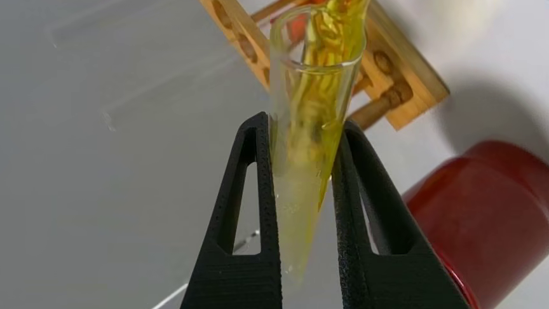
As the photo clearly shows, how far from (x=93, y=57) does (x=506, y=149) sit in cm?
42.5

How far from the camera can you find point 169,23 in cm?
48.6

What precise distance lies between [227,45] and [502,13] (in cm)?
34.3

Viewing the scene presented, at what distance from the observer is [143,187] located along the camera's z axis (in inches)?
17.58

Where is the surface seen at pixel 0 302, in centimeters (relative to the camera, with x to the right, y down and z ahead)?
(-27.7, 15.0, 41.0)

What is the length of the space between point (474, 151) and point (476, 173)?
27 mm

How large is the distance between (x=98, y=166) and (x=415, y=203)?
345mm

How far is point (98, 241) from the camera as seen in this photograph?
0.432m

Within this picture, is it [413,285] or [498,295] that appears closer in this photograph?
[413,285]

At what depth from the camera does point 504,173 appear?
23.3cm

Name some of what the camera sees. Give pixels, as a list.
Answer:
- tube [308, 128]

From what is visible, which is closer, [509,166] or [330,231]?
[509,166]

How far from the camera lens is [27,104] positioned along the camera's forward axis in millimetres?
445

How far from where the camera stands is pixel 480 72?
9.28 inches

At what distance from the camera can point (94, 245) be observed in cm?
43.1

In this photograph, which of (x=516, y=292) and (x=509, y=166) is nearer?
(x=509, y=166)

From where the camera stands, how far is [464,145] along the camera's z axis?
0.289 metres

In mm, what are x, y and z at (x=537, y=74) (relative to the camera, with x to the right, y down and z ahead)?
(132, -40, 205)
